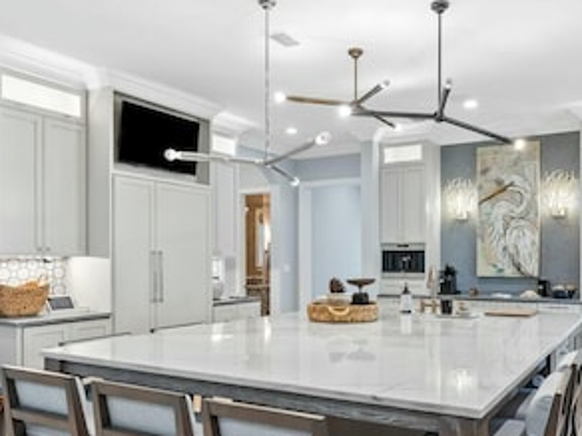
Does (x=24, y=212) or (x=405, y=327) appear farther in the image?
(x=24, y=212)

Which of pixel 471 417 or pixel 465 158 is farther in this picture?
pixel 465 158

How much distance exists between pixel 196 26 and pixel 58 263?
236 cm

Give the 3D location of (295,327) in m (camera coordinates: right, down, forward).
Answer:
(0.04, 0.63, 3.29)

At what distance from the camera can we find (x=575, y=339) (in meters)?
3.58

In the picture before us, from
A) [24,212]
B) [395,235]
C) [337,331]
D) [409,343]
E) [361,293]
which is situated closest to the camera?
[409,343]

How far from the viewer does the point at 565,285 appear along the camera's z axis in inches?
239

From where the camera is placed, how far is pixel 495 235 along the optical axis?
260 inches

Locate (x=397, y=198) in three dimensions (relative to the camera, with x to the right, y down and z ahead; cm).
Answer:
(129, -22, 690)

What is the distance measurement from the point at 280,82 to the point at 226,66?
538 millimetres

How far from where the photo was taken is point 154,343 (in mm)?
2754

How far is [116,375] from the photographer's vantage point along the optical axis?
2.39 metres

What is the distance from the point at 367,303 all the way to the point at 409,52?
1.92 metres

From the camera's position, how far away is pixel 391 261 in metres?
6.89

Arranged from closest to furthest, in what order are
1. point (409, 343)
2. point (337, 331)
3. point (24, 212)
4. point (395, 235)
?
point (409, 343) → point (337, 331) → point (24, 212) → point (395, 235)

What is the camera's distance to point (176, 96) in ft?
18.2

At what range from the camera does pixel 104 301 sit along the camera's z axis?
16.0ft

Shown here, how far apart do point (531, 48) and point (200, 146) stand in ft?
10.2

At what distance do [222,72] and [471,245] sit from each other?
11.8 ft

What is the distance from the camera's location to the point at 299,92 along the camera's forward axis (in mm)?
5427

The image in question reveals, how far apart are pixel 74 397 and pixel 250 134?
5263mm

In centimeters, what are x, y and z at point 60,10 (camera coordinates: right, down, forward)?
(-139, -125, 388)
